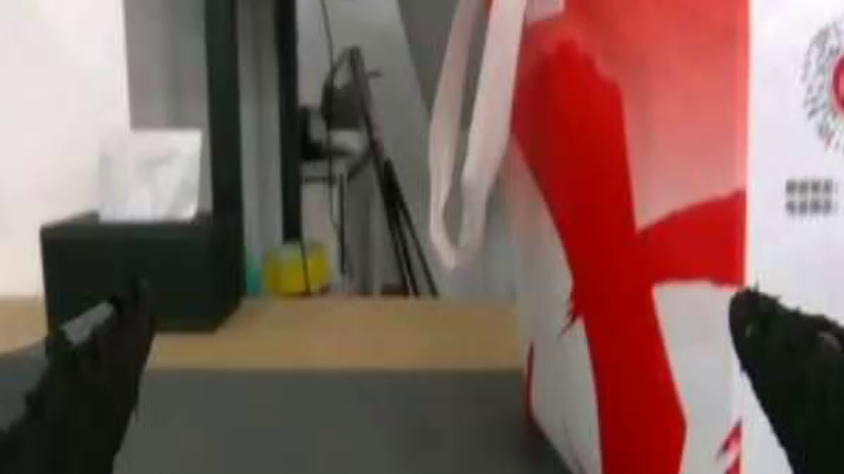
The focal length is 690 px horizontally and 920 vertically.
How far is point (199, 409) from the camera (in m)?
0.591
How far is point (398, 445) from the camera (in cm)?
51.5
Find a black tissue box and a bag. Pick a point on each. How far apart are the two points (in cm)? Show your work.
Black tissue box: at (95, 258), depth ≈ 77.6 cm
Bag: at (767, 40), depth ≈ 27.0 cm
Difference across the image ≈ 48.4 cm
Depth difference = 77.6 - 27.0 = 50.6 cm
Straight-line distance = √(difference across the image² + depth difference²) = √(48.4² + 50.6²) = 70.0 cm
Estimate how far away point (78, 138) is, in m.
0.920
